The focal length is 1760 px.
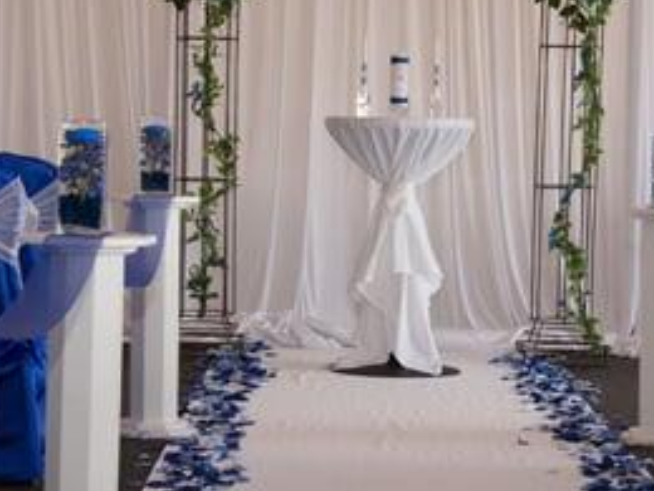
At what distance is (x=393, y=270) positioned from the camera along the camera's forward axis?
7413mm

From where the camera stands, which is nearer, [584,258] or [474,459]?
[474,459]

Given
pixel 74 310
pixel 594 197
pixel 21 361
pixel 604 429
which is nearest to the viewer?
pixel 74 310

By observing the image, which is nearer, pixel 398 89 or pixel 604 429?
pixel 604 429

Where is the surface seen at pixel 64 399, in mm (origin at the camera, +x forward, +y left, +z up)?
(4007, 594, -347)

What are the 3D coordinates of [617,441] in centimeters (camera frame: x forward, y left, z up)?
(603, -100, -67)

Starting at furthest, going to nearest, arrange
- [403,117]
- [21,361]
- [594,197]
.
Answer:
1. [594,197]
2. [403,117]
3. [21,361]

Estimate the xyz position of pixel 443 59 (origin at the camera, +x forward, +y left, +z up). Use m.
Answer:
(9.01, -0.60, 0.96)

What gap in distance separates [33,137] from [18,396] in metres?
4.02

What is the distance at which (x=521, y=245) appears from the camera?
9.04m

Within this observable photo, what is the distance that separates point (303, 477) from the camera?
17.6 feet

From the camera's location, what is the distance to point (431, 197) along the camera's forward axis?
909cm

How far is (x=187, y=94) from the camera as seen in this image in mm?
8173

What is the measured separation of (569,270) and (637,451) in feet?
7.22

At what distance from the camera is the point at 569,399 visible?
273 inches

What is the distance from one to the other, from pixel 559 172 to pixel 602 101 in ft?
1.42

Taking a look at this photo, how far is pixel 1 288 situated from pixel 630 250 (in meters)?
4.56

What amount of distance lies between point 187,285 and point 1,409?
338 centimetres

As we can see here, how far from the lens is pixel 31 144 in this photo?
8.95 meters

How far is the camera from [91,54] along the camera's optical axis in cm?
888

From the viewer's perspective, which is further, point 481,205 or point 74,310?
point 481,205

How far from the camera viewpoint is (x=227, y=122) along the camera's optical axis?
8.55 meters

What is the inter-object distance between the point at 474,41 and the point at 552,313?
56.9 inches
